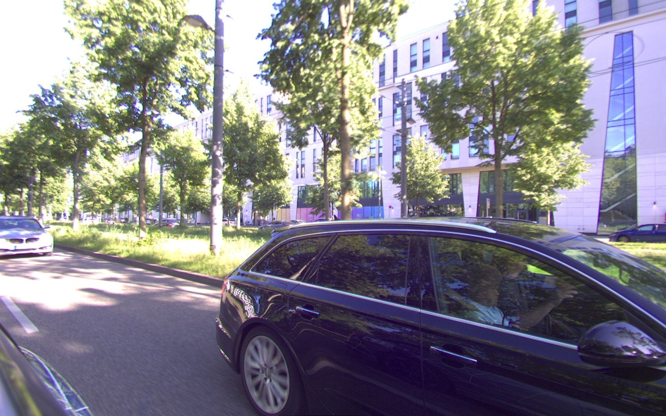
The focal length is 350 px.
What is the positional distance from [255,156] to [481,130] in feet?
64.1

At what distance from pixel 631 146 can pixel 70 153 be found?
4683 cm

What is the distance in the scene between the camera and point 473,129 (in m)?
17.2

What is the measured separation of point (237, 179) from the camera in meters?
28.3

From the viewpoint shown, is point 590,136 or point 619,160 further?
point 619,160

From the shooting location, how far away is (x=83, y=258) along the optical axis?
12748mm

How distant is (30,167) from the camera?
97.7 feet

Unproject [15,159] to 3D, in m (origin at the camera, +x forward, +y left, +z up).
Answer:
(25.25, 22.80, 3.32)

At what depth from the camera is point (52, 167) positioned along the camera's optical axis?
84.2 feet

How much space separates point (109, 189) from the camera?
46.2m

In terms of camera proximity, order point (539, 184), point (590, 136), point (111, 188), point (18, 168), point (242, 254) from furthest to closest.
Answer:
point (111, 188) → point (18, 168) → point (539, 184) → point (590, 136) → point (242, 254)

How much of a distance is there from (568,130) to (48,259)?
803 inches

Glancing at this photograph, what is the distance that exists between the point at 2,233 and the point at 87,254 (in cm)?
306

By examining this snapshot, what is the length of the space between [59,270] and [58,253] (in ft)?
20.8

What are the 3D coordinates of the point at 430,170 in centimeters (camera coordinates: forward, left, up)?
(2989, -892, 309)

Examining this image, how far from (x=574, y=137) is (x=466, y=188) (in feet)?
91.1

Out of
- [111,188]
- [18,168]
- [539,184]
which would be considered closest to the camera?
[539,184]

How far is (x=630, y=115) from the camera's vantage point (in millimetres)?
33839

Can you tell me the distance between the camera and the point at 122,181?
41443 millimetres

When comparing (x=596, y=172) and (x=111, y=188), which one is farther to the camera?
(x=111, y=188)

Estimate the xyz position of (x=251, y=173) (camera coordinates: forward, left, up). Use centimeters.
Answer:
(2756, 606, 257)

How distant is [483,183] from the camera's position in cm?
4001
